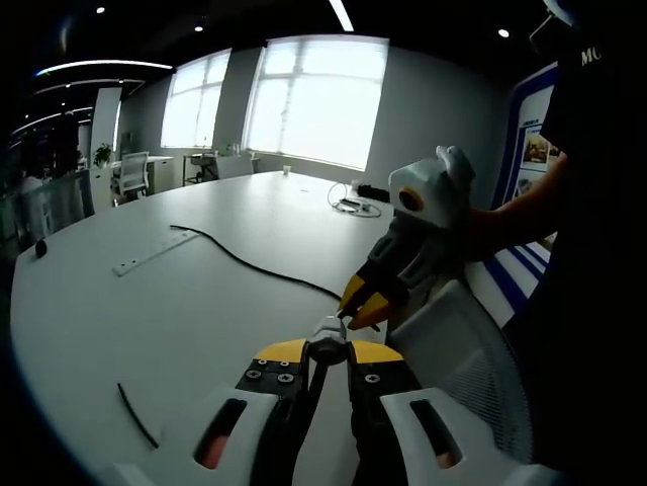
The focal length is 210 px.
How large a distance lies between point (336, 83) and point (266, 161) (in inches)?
54.38

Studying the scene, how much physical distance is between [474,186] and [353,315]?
2.463 metres

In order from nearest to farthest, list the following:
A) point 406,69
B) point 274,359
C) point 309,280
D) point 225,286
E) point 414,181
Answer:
1. point 274,359
2. point 414,181
3. point 225,286
4. point 309,280
5. point 406,69

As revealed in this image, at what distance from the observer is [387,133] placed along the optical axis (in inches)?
80.82

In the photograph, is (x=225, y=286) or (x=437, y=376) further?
(x=225, y=286)

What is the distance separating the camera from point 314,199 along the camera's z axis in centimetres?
122.3

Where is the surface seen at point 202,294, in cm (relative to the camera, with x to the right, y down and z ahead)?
(-25.0, 9.7, 36.9)

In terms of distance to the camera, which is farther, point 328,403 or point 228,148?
point 228,148

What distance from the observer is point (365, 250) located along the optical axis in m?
0.709

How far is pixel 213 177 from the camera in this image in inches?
114.47

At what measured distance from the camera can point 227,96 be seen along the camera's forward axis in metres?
2.443

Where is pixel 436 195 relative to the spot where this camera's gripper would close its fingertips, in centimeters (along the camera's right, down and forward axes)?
(8.9, -10.1, 4.7)

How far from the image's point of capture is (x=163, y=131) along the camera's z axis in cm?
312.4

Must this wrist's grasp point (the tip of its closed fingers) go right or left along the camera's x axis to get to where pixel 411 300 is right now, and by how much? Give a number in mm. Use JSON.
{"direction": "right", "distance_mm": 79}

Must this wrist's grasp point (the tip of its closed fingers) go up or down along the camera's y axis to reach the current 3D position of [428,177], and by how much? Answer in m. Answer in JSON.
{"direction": "up", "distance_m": 0.118}

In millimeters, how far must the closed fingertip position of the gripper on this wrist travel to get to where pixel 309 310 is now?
298

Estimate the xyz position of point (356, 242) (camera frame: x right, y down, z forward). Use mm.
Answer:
(102, -12, 756)

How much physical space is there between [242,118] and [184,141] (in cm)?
155.9

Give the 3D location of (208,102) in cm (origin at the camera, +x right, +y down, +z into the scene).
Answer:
(-201.9, -242.9, 262.0)

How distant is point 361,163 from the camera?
236.0cm

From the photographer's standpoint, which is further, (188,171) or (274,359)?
(188,171)

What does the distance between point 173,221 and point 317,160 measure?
83.25 inches

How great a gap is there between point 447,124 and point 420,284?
240.6 centimetres

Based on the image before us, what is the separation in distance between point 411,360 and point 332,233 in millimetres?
564

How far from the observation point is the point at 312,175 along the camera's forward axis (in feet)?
8.334

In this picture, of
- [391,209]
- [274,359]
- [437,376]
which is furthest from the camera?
[391,209]

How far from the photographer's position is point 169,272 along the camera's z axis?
390mm
